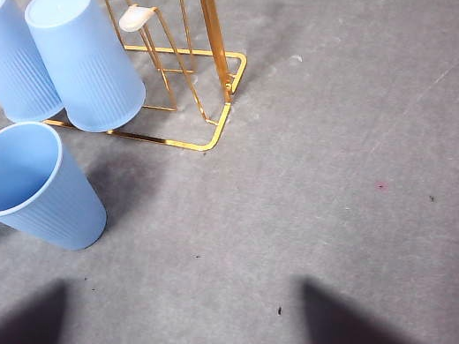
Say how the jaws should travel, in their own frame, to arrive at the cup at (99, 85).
Left 7.5 centimeters, up 3.5 centimeters, forward 25.8 centimeters
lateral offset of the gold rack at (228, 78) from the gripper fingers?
Right 4.4 centimeters
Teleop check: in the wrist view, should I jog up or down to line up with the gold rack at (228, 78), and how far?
Up 3.6 centimeters
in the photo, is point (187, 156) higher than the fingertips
Yes
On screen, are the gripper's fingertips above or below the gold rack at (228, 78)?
Below
